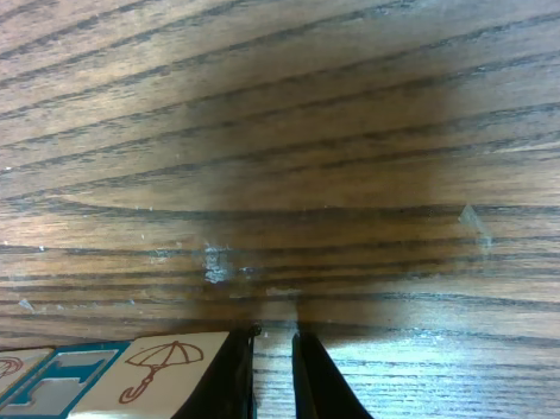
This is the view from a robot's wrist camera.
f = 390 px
Input: Give me the depth of pixel (158,49). Roughly is fine.
Output: Around 9 cm
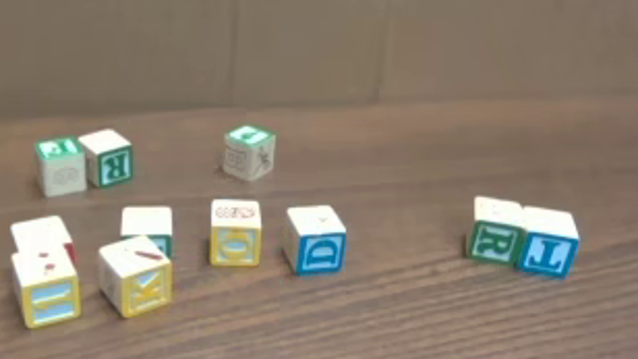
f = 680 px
Input: Give me the depth of pixel (119,196). Roughly is fine.
Output: Around 48 cm
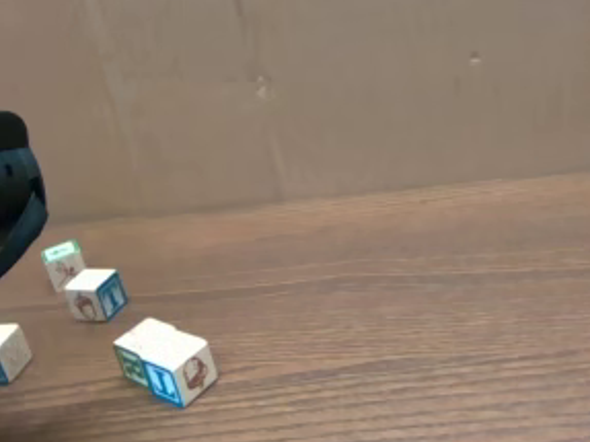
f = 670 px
Input: Give me the depth of pixel (424,412). Roughly is fine.
Output: Around 36 cm
